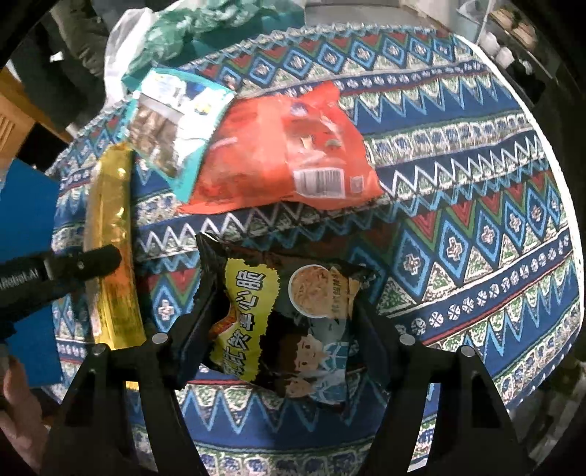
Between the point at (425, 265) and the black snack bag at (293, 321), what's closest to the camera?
The black snack bag at (293, 321), it seems.
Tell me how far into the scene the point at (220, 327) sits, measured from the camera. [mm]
About 98 mm.
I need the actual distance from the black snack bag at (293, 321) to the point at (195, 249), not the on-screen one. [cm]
About 10.3 cm.
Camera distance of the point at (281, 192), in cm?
14.7 cm.
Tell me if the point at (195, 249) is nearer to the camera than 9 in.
Yes.
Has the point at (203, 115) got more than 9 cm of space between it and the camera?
Yes.
